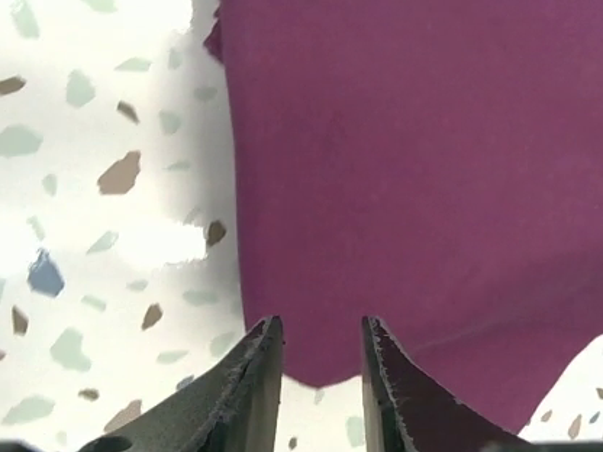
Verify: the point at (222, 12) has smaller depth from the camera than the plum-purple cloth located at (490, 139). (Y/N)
Y
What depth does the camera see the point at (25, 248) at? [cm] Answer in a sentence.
From the viewpoint of this photo, the point at (25, 248) is 24.4 centimetres away.
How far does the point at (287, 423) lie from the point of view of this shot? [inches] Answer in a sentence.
The estimated depth of the point at (287, 423) from the camera is 12.2 inches.
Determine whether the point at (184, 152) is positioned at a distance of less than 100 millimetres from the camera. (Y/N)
N
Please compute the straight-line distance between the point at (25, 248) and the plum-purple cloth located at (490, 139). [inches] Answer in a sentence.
The straight-line distance between the point at (25, 248) and the plum-purple cloth located at (490, 139) is 8.0 inches.
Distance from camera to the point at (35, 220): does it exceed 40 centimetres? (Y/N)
N
